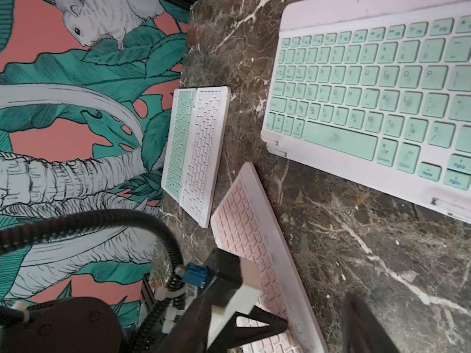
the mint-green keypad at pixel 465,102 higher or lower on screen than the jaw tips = higher
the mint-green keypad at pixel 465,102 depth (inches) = 6.4
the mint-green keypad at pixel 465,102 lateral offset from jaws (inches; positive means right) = 4.5
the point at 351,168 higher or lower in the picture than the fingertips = higher
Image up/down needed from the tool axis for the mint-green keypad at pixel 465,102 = up
